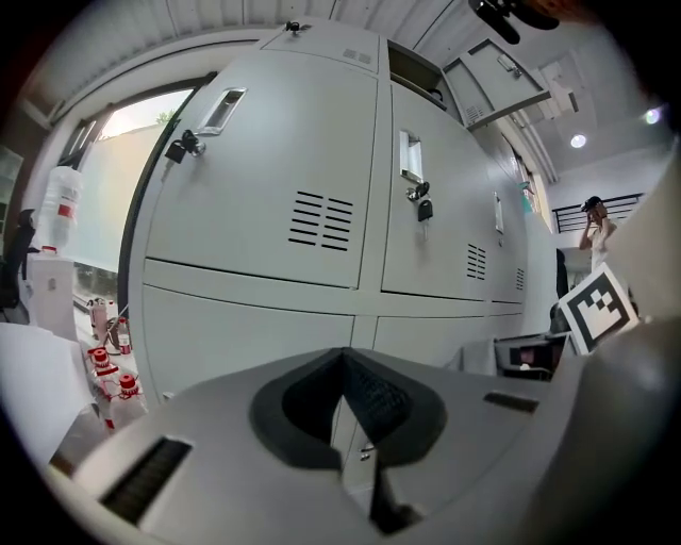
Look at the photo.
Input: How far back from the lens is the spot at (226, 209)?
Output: about 141 mm
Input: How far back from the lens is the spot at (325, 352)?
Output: about 98 mm
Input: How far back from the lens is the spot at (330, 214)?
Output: about 173 mm
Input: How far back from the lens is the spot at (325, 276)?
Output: about 171 mm
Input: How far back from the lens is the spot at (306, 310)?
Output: about 165 mm
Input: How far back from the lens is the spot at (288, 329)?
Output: about 160 mm
